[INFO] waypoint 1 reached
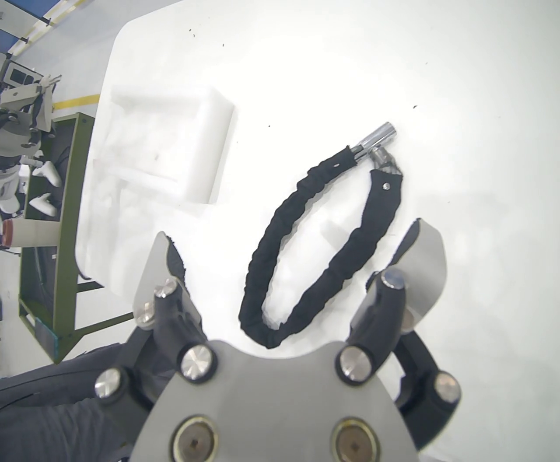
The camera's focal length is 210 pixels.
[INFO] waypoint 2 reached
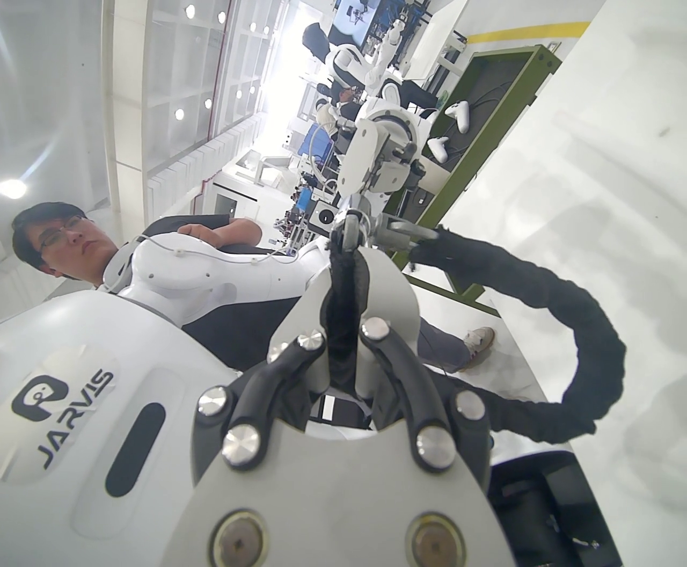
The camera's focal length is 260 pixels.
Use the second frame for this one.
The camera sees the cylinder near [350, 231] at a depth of 12.1 cm.
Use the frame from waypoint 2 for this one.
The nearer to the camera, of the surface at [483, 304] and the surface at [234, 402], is the surface at [234, 402].
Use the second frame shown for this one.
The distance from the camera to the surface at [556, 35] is 145.6 cm.
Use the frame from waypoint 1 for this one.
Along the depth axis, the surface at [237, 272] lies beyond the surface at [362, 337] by 23.9 cm.
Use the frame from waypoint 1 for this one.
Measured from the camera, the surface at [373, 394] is 5.0 cm away.
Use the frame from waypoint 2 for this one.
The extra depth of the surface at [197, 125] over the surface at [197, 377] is 503.7 cm.
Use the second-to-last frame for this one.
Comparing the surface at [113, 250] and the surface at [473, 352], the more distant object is the surface at [113, 250].
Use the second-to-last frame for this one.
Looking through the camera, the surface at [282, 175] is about 27.8 cm away.
